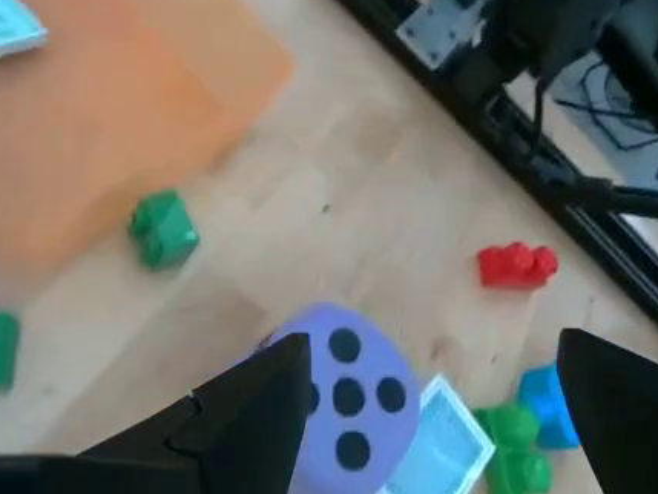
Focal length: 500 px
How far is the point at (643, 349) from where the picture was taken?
Around 480 mm.
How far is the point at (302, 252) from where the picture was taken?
Around 336 mm.
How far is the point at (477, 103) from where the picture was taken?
Around 463 mm.
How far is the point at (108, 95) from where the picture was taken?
Around 315 mm.
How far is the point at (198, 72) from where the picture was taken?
Around 353 mm.
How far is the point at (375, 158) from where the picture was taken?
Around 402 mm.
